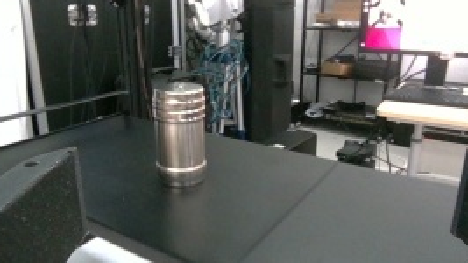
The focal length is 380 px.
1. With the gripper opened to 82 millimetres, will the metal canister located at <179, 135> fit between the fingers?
Yes
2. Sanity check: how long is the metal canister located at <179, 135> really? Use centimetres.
8.3
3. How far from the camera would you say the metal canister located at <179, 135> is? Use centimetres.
29.8
